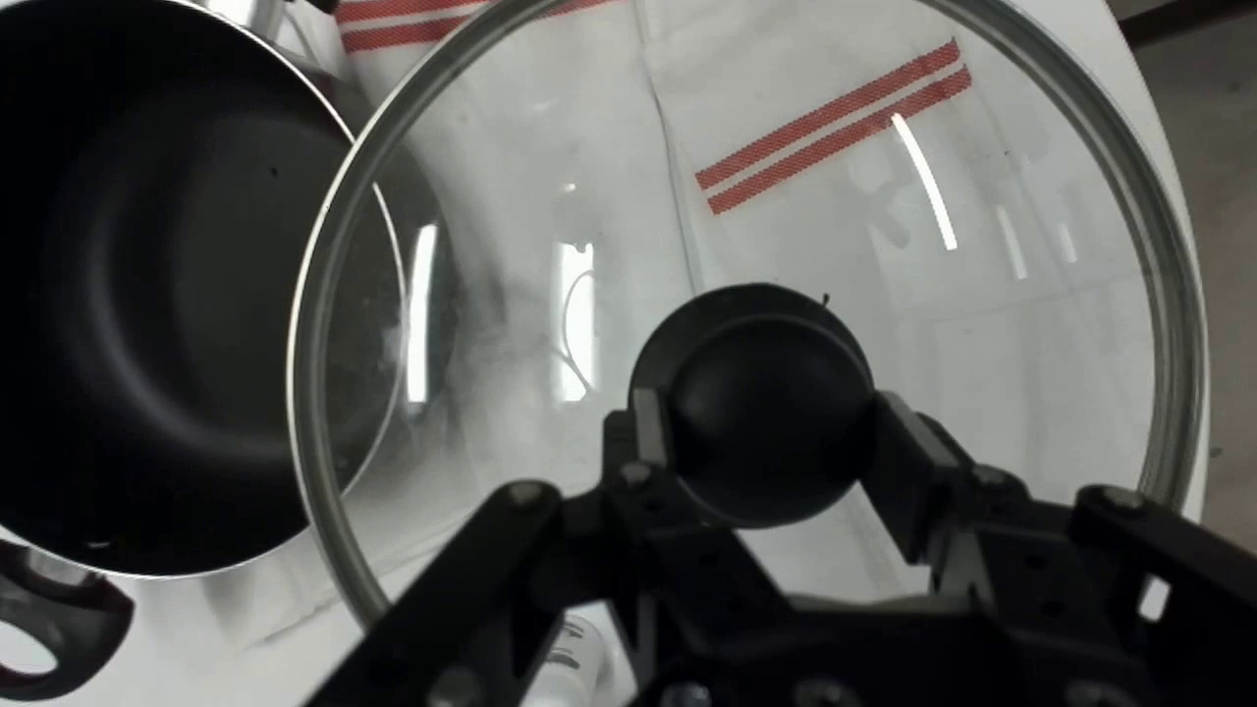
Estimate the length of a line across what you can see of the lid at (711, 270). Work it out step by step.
True span: about 24.6 cm
Opposite edges: (291, 332), (1167, 203)
Apparent span = sqrt((1167 - 291)^2 + (332 - 203)^2) = 885 px
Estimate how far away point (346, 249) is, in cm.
20.5
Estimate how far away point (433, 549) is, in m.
0.414
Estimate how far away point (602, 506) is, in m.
0.123
